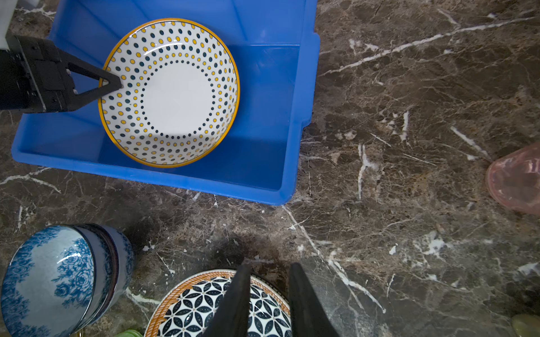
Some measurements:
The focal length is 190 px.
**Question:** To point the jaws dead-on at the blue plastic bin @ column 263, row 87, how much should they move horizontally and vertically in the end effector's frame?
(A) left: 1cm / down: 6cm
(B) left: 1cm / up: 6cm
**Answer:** (B)

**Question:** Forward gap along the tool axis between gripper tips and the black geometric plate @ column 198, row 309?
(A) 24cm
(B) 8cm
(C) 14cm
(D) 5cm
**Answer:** (B)

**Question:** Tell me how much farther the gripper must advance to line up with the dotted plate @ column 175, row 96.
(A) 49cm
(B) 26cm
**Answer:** (B)

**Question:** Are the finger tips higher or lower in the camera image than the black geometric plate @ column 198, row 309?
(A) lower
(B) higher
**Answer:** (B)

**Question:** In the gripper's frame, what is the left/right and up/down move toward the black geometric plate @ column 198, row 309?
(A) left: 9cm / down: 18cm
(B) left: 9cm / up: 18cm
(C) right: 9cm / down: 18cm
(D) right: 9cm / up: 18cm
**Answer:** (A)

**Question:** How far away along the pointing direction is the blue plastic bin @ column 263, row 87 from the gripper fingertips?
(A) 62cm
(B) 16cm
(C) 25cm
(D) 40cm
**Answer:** (C)

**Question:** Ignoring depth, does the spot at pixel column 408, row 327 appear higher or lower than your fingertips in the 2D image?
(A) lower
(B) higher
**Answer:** (A)

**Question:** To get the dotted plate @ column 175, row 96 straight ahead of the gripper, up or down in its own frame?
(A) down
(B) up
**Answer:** (B)

